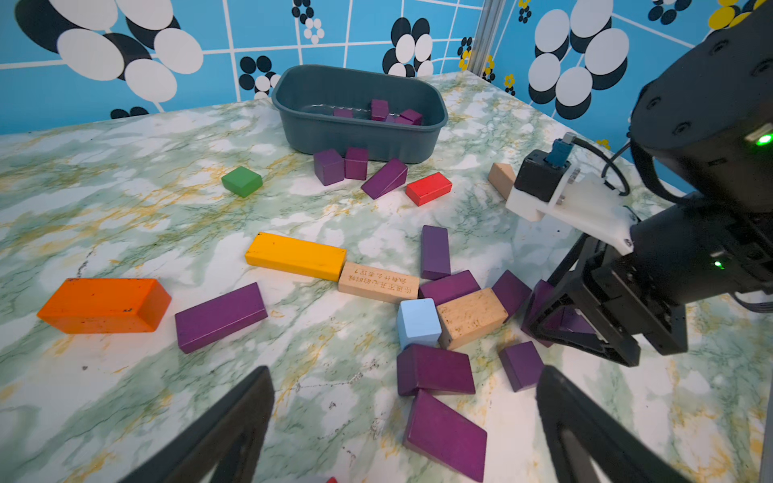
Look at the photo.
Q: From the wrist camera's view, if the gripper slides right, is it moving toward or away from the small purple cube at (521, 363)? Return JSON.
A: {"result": "toward"}
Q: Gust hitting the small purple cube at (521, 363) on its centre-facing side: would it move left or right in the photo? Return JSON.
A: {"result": "right"}
